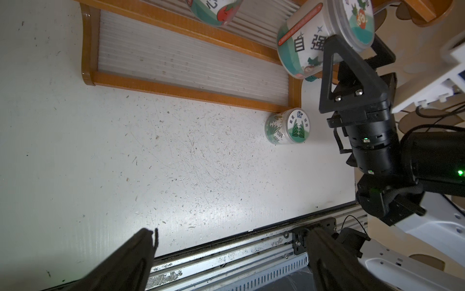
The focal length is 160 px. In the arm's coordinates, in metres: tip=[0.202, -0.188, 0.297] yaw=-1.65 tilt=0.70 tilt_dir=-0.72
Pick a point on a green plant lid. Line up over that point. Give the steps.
Green plant lid: pixel (290, 129)
Going straight down, the gripper lands at: (171, 179)
Gap right in the image ~ 0.253 m
Gap up in the image ~ 0.105 m
Image right, in the arm's axes = (cos(yaw), sin(yaw)) = (cos(-1.65), sin(-1.65)) = (-0.079, -0.997)
Image up, in the arm's axes = (-sin(yaw), cos(yaw)) = (0.997, -0.079)
Move = gap right * image right + gap up * image up = 0.253 * (-0.079, -0.997) + 0.105 * (0.997, -0.079) = (0.085, -0.261) m
Goal = tip + move = (0.202, -0.188) + (0.085, -0.261) = (0.287, -0.449) m
Distance to move = sqrt(0.085**2 + (-0.261)**2) = 0.274 m
Already lined up (within 0.02 m)? 0.274 >= 0.02, so no
